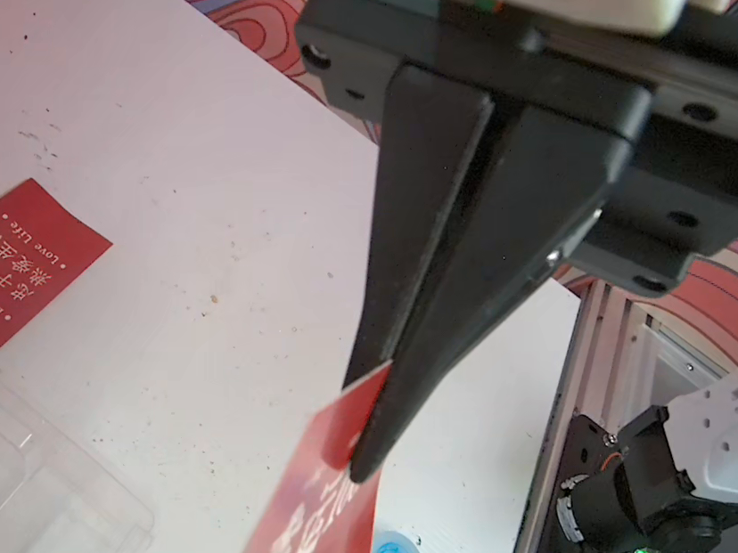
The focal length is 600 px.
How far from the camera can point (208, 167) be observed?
59.2 cm

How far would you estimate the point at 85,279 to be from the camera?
0.461m

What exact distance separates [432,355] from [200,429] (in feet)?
1.139

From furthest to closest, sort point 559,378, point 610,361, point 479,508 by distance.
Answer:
1. point 610,361
2. point 559,378
3. point 479,508

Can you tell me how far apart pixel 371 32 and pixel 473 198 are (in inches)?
1.63

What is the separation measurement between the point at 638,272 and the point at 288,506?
114mm

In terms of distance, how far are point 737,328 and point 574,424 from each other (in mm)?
262

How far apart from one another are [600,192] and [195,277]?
0.435 m

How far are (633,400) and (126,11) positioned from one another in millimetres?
694

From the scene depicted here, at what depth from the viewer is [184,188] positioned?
56.4 cm

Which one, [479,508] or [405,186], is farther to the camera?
[479,508]

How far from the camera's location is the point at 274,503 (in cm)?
9.9

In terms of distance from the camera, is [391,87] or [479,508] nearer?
[391,87]

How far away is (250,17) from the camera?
780mm

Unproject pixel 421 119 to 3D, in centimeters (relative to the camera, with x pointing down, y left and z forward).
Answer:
(-3.2, -1.0, 13.6)

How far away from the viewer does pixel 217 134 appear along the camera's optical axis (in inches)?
24.65

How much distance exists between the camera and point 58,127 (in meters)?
0.530

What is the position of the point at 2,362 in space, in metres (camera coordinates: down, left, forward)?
(0.059, 0.266, 0.391)

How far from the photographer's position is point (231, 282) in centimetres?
52.9

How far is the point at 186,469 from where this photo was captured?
0.418 m

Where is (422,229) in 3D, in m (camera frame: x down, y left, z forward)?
(-0.009, -0.011, 0.138)

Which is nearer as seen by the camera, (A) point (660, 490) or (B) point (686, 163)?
(B) point (686, 163)

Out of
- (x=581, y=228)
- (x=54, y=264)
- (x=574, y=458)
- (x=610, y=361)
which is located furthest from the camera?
(x=610, y=361)
